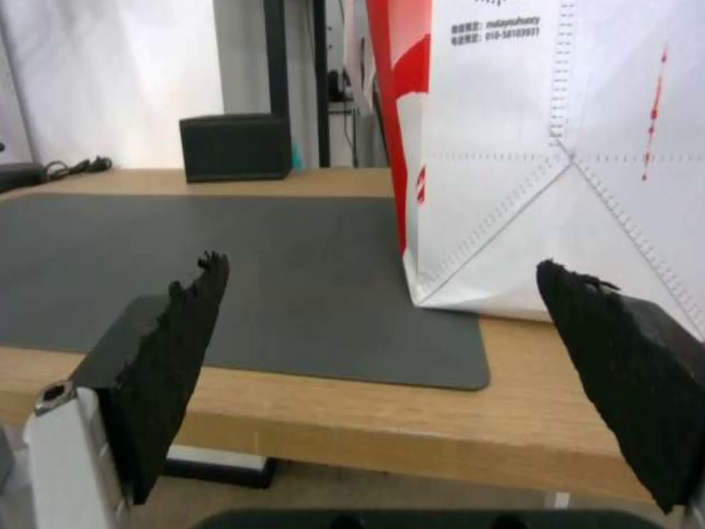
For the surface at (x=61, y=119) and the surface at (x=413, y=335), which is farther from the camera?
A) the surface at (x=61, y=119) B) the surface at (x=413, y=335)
A
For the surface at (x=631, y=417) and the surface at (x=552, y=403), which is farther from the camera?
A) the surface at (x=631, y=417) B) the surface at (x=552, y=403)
B
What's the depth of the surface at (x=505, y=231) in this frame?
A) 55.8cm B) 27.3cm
B
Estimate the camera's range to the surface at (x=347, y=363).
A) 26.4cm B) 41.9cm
A
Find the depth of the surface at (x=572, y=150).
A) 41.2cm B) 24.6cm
B
